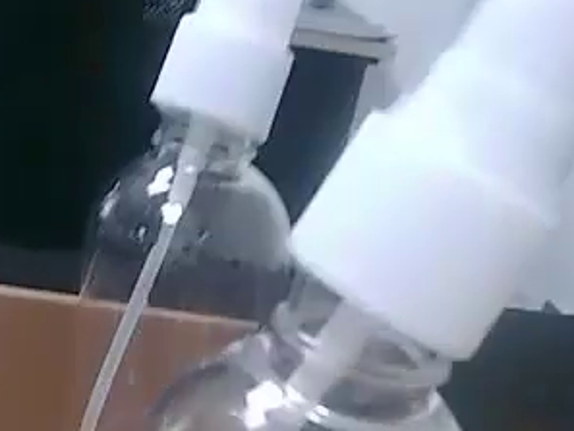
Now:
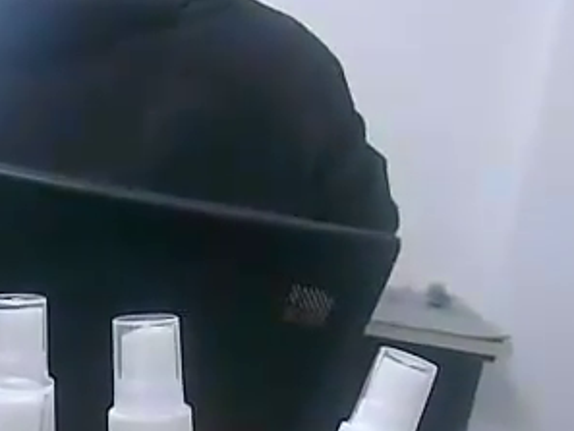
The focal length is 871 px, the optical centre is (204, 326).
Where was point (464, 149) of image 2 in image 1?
out of view
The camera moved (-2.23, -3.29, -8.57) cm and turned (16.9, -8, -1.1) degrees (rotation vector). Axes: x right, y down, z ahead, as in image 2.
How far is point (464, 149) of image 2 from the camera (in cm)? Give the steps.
Match in image 1: out of view, so can't triangulate
Depth by eye ~ 175.0 cm
